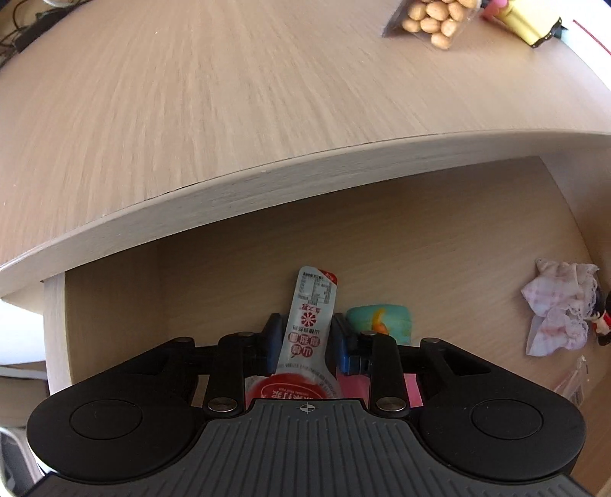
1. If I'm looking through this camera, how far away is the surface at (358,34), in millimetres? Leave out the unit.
111
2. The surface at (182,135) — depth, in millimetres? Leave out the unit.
83
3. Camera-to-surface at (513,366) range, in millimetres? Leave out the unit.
157
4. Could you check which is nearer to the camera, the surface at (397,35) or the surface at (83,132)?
surface at (83,132)
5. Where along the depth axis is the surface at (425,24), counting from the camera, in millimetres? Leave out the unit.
103
